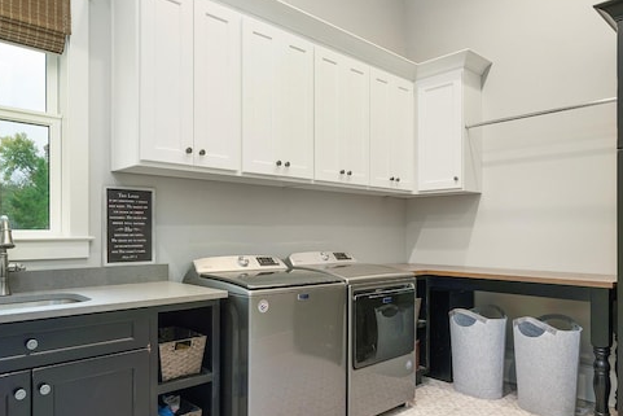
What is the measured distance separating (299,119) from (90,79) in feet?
3.91

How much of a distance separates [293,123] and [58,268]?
1532mm

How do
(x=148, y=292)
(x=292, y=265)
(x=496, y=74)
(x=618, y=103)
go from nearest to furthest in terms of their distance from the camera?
(x=148, y=292)
(x=618, y=103)
(x=292, y=265)
(x=496, y=74)

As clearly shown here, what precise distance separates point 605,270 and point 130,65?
3224 mm

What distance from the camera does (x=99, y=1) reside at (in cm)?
247

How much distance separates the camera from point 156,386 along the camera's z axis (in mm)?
1981

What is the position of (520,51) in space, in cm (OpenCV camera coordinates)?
(162, -121, 366)

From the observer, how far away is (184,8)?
2416 millimetres

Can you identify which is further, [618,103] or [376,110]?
[376,110]

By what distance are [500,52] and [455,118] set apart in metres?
0.68

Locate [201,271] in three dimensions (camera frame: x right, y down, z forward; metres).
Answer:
(-0.61, 0.36, 2.59)

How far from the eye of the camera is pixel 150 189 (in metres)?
2.60

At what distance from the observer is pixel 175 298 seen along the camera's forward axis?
204cm

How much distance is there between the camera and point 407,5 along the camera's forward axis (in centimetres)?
444

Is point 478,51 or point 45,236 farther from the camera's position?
point 478,51

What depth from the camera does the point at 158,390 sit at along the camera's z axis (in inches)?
78.9

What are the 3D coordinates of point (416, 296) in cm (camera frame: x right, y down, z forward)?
(79, 66, 347)

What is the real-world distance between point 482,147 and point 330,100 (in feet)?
4.79

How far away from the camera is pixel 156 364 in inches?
78.0

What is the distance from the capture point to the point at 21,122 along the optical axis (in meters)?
2.31

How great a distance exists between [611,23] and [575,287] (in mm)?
1551

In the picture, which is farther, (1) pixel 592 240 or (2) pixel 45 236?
(1) pixel 592 240

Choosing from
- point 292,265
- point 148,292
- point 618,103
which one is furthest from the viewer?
point 292,265
